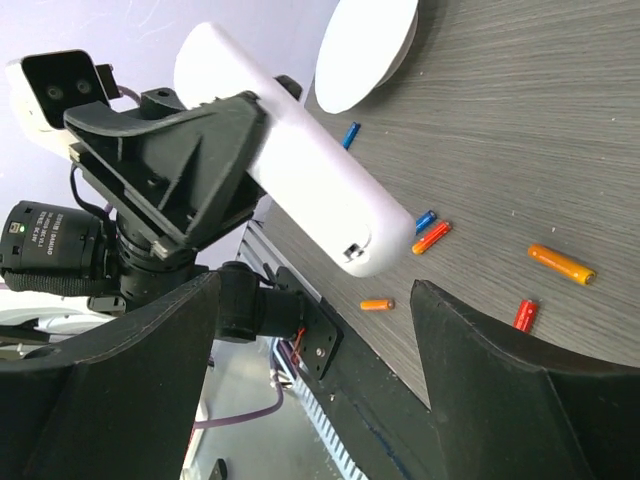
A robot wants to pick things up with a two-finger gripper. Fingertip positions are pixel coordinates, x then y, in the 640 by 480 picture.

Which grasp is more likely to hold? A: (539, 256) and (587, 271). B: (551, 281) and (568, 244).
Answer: B

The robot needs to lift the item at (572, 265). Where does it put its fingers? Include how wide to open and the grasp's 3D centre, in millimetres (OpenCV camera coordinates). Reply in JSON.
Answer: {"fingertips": [[549, 284], [575, 241]], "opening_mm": 32, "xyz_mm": [158, 16, 255]}

